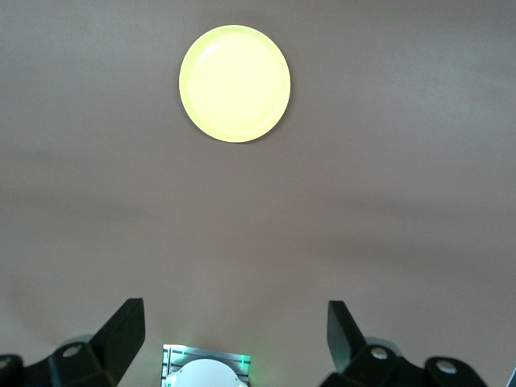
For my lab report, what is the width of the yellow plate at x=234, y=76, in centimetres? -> approx. 18.4 cm
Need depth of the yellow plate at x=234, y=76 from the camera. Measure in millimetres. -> approx. 526 mm
